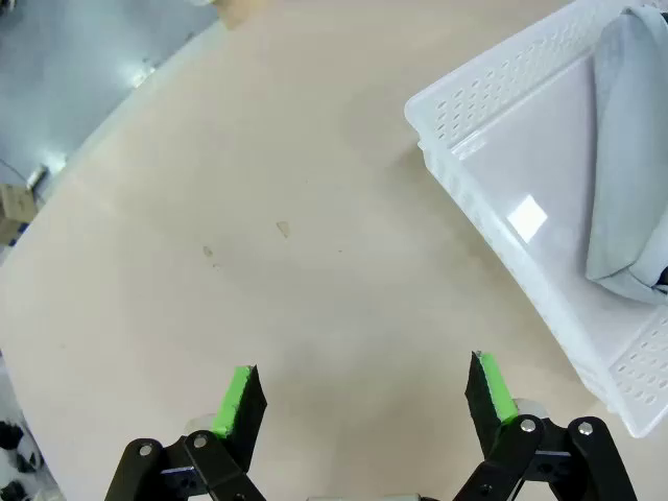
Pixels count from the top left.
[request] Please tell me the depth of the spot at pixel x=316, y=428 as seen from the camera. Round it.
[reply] about 24 centimetres
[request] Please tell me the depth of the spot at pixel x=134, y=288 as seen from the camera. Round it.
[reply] about 28 centimetres
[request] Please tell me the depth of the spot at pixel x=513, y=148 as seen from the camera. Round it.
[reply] about 24 centimetres
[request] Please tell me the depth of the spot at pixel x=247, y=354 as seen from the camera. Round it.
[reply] about 25 centimetres
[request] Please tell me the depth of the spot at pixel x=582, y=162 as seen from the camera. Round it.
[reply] about 23 centimetres
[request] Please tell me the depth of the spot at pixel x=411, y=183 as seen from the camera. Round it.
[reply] about 25 centimetres
